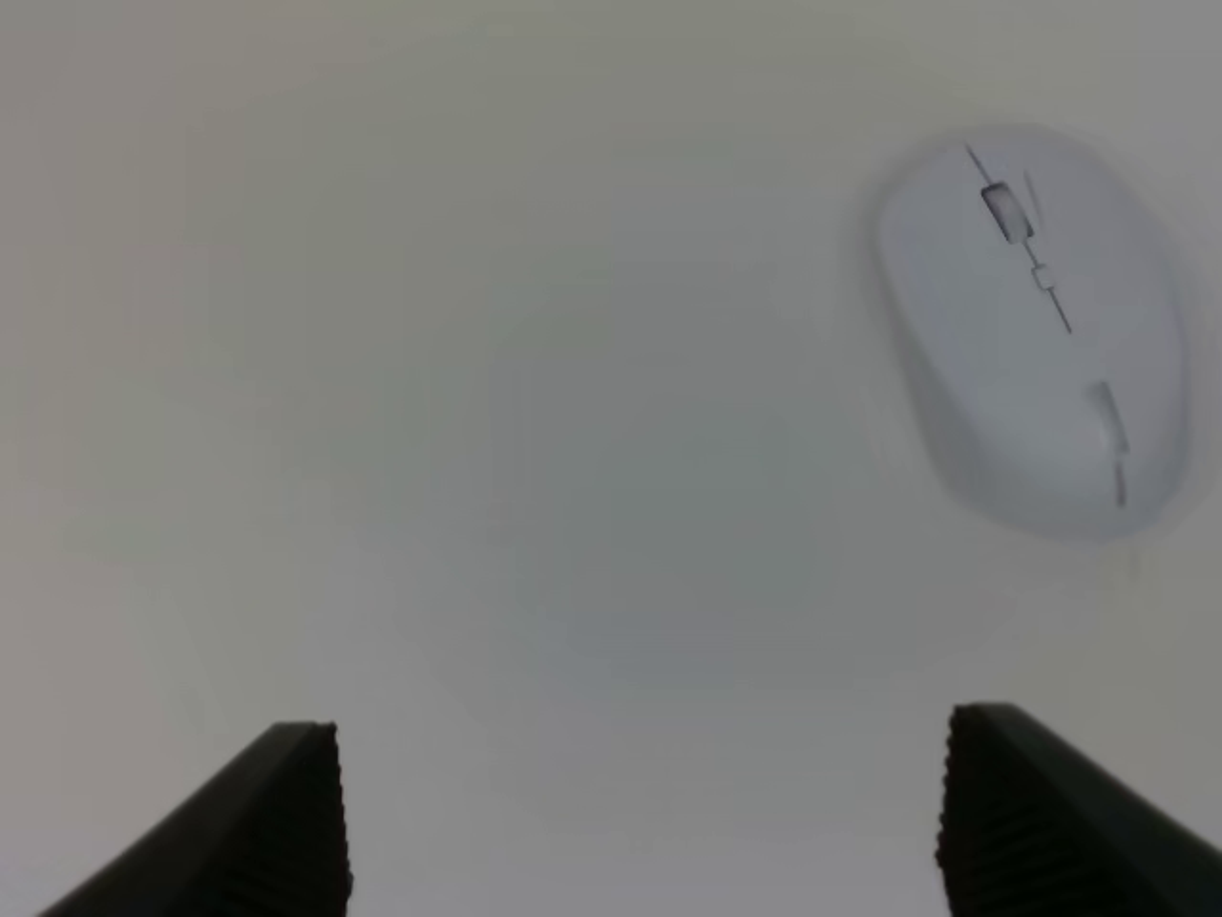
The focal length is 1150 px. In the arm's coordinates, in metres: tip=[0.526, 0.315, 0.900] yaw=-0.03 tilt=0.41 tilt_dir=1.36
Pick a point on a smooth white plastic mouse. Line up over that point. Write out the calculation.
Smooth white plastic mouse: pixel (1028, 268)
Going straight down, the gripper lands at: (580, 586)
Error right in the picture ≈ 0.105 m
Error up in the picture ≈ 0.076 m
Picture right, in the arm's axes = (cos(yaw), sin(yaw)) = (cos(-0.03), sin(-0.03)) = (1.000, -0.030)
Picture up, in the arm's axes = (-sin(yaw), cos(yaw)) = (0.030, 1.000)
Move = error right × picture right + error up × picture up = 0.105 × (1.000, -0.030) + 0.076 × (0.030, 1.000) = (0.107, 0.073) m
New position = tip + move = (0.526, 0.315) + (0.107, 0.073) = (0.633, 0.388) m
Length of the move = √(0.107² + 0.073²) = 0.130 m
Already lined up (within 0.02 m)? 0.130 ≥ 0.02, so no
